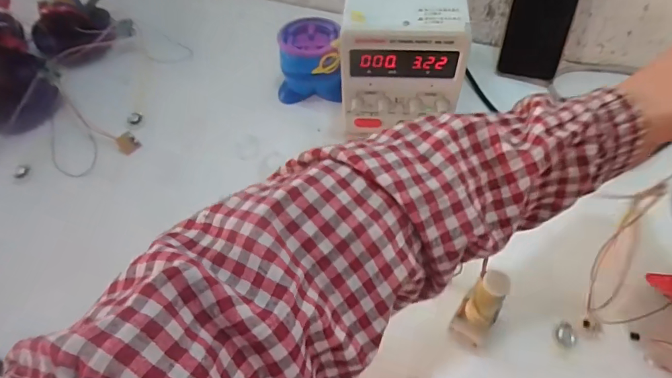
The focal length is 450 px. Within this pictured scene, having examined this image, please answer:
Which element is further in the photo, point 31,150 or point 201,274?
point 31,150

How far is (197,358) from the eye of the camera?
0.156m

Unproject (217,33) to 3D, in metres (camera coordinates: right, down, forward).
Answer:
(-0.179, -0.233, 0.671)

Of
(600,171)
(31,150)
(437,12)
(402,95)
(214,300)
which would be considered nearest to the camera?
(214,300)

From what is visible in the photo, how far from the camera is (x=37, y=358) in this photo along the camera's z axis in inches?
5.85

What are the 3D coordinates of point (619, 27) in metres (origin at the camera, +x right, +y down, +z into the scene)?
(0.358, -0.203, 0.562)

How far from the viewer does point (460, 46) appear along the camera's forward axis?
438mm

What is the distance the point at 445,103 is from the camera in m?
0.494

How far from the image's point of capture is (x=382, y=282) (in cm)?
20.5

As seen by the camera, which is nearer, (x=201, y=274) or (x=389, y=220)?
(x=201, y=274)

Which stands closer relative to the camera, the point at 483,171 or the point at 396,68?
the point at 483,171

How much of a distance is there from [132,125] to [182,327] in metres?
0.475

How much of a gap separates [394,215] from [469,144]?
0.201 ft

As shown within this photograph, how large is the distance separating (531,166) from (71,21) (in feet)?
2.185

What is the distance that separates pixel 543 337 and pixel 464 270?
0.292 feet

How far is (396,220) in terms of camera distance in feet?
0.705

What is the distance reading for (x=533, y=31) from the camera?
0.562 meters

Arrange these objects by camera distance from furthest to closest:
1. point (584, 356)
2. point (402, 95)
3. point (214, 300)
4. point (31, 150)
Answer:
point (31, 150) → point (402, 95) → point (584, 356) → point (214, 300)

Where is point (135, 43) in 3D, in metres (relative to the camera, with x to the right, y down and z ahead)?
(-0.294, -0.213, 0.653)

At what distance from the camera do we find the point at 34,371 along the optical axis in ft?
0.487

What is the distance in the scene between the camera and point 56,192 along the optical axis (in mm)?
543

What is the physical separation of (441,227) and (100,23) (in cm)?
66.1
